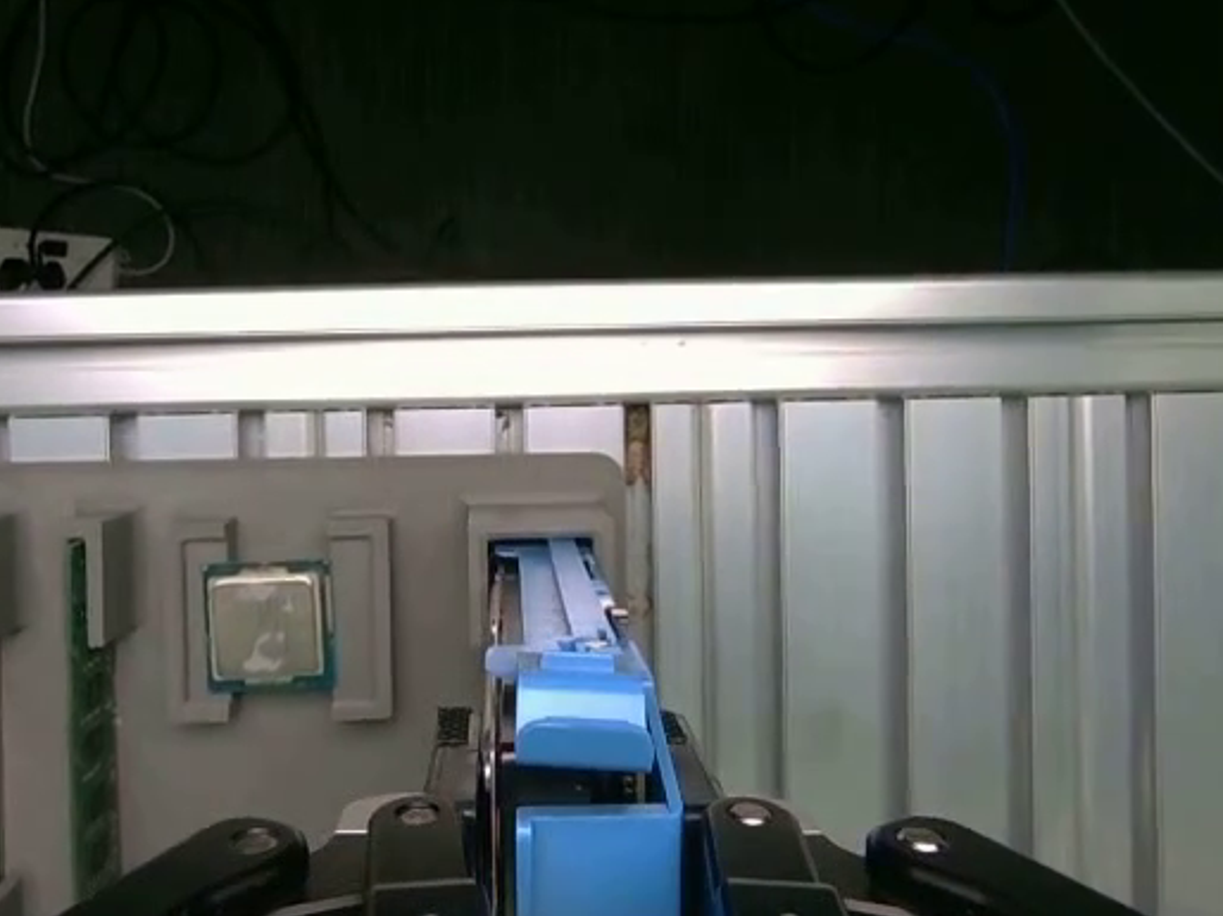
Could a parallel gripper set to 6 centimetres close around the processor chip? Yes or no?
yes
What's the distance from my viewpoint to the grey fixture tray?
28.2 centimetres
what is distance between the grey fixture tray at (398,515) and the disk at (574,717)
16.0 centimetres
